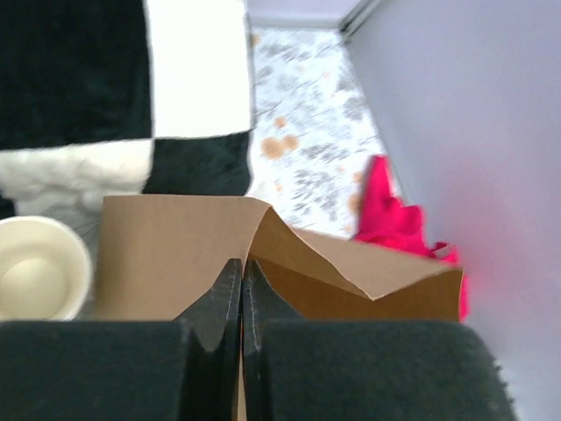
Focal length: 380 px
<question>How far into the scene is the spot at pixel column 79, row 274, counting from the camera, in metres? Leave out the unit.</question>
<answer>0.271</answer>
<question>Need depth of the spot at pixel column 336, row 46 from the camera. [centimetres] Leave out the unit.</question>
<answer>77.2</answer>
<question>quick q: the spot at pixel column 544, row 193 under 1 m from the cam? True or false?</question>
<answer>True.</answer>
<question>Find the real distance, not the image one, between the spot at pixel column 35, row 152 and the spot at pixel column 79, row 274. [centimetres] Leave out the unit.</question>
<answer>12.9</answer>
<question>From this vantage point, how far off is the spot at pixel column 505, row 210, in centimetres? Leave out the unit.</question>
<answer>66.4</answer>
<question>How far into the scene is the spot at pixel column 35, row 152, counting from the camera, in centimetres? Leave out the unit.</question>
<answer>31.8</answer>
